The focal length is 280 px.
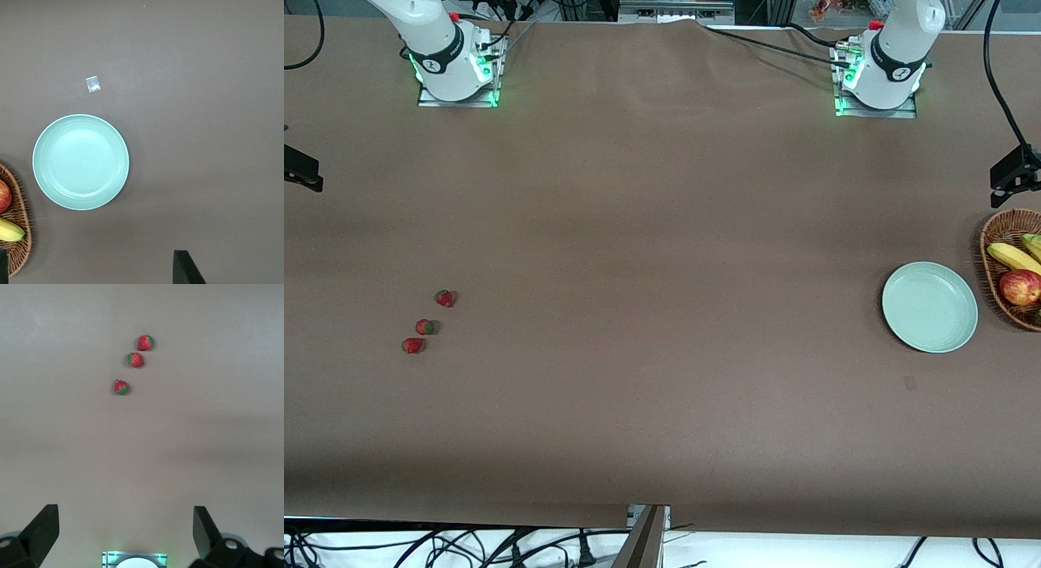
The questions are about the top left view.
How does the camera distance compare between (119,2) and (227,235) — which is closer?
(119,2)

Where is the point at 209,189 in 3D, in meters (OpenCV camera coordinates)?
(0.140, 0.099, 0.603)

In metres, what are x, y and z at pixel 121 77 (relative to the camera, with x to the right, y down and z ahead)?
(-0.044, -0.134, 0.579)

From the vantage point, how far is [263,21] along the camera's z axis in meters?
0.59

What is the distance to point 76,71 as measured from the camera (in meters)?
0.57

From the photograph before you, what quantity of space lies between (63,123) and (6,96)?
0.462ft

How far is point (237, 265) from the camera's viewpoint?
2.019 feet

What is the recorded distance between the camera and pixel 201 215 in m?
0.60

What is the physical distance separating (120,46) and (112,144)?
20.3 centimetres

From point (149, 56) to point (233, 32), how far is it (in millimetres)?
172

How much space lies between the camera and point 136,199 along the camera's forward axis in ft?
1.95

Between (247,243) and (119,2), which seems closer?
(119,2)

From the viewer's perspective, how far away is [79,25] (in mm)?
569

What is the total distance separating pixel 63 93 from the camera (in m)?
0.57

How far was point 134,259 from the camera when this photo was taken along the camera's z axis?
1.976 feet

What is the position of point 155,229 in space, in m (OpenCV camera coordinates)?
(0.029, 0.187, 0.601)

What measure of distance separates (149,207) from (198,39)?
1.180 feet

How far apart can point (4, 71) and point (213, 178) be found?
495 mm

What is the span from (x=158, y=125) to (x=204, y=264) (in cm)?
31.6

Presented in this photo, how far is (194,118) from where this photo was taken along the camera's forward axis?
593mm

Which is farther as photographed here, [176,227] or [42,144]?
[176,227]
